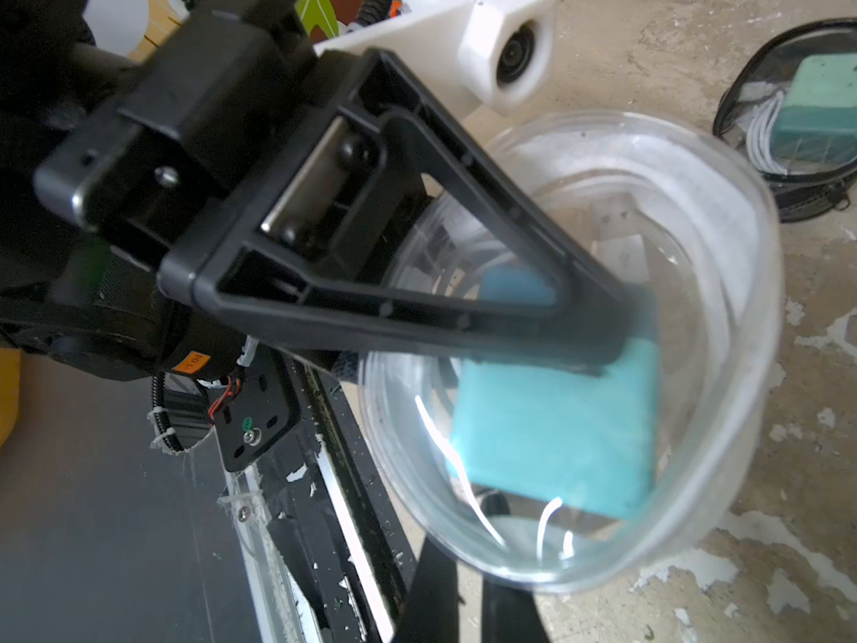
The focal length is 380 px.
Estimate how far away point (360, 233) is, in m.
0.09
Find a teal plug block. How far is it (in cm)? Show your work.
Location: (552, 432)
Edges: (458, 391), (657, 404)
Span in pixels = √((657 - 458)² + (404 - 391)²) = 199 px
True span ≈ 3.9 cm
Depth = focal length · true span / span in pixels = 380 · 3.9 / 199 = 7.4 cm
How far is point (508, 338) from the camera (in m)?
0.07
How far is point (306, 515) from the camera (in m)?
0.27
